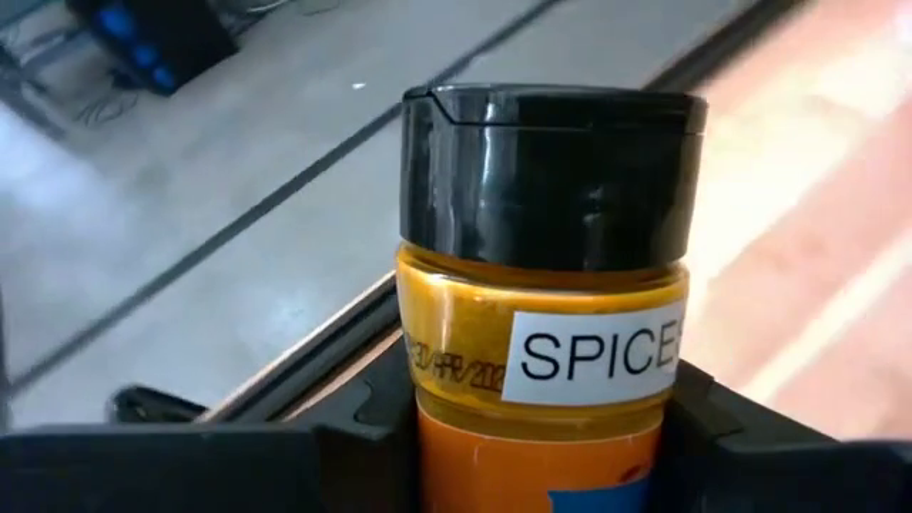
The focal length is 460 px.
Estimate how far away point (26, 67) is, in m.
2.405
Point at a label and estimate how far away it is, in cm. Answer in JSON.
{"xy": [587, 361], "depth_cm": 5.7}
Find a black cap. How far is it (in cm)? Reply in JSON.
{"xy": [549, 168], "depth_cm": 5.4}
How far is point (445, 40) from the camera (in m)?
2.166
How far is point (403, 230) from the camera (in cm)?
6.6
